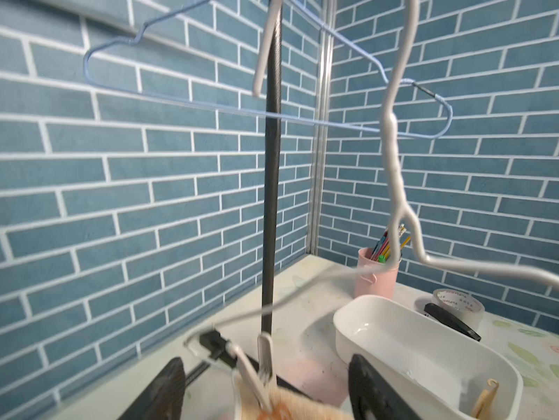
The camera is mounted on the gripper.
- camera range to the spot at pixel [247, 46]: 529 millimeters
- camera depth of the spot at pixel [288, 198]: 740 millimeters
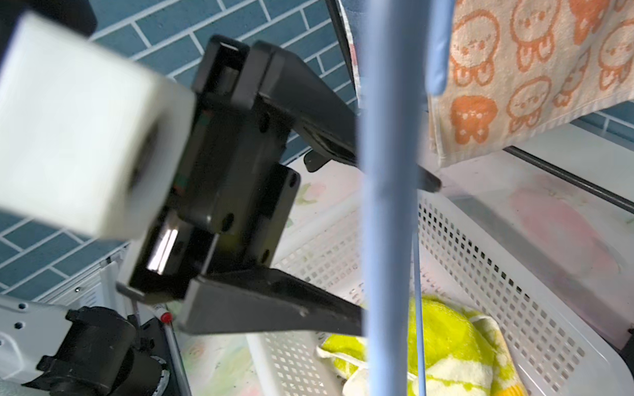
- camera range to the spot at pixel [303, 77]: 133 millimeters
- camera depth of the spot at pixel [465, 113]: 325 millimeters
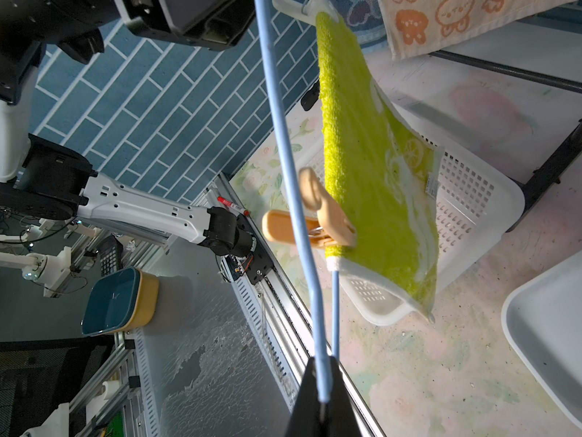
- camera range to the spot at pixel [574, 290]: 293 millimeters
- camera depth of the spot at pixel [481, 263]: 366 millimeters
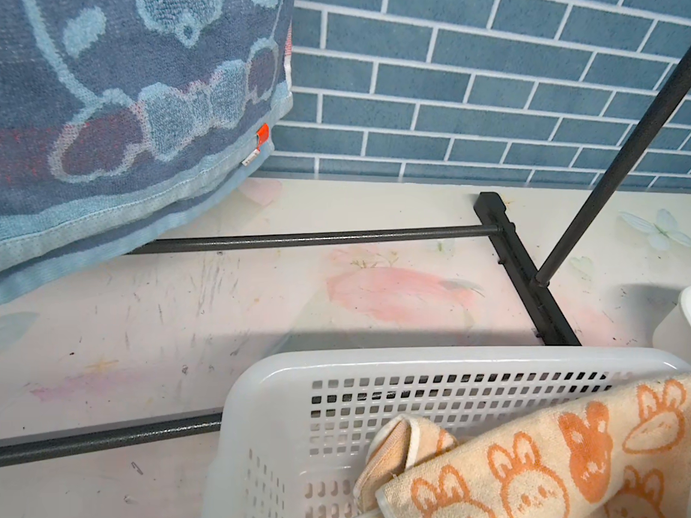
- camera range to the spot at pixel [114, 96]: 212 millimeters
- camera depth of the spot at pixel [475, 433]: 300 millimeters
